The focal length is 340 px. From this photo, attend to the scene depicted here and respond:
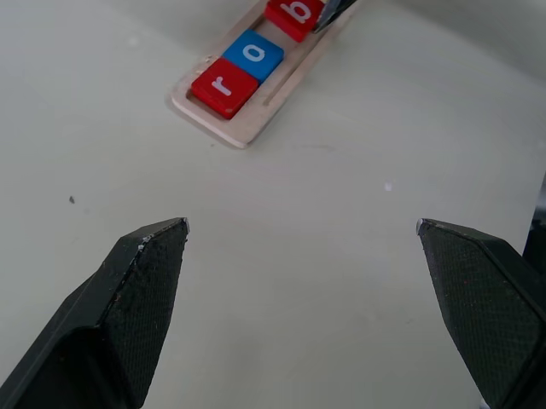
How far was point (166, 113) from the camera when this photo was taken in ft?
0.640

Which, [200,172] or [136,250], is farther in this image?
[200,172]

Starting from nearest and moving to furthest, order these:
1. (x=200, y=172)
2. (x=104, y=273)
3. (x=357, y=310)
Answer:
(x=104, y=273)
(x=357, y=310)
(x=200, y=172)

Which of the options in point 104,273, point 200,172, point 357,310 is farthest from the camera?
point 200,172

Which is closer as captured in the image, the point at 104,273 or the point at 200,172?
the point at 104,273

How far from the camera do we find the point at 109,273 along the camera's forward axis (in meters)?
0.066

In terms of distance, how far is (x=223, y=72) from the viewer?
0.205 m

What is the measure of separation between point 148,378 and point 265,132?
15.6cm

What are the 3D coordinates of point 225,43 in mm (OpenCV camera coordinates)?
(-31, -106, 217)

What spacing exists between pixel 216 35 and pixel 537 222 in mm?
239

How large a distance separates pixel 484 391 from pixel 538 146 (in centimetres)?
23.0

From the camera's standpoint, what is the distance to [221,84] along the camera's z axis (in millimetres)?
202

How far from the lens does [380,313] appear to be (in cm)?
15.0

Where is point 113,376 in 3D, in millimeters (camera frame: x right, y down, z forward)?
(-29, 32, 61)

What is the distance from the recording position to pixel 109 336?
0.192ft

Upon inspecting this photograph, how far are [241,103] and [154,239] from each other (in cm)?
14.2

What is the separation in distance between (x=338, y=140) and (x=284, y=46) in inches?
2.98

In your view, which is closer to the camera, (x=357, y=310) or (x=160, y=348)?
(x=160, y=348)

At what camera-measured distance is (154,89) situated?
199 millimetres

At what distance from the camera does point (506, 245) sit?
7.3cm

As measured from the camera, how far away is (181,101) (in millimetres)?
197

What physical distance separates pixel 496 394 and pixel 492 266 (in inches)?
1.01

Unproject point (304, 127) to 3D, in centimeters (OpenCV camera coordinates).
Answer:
(2.0, -4.9, 20.8)
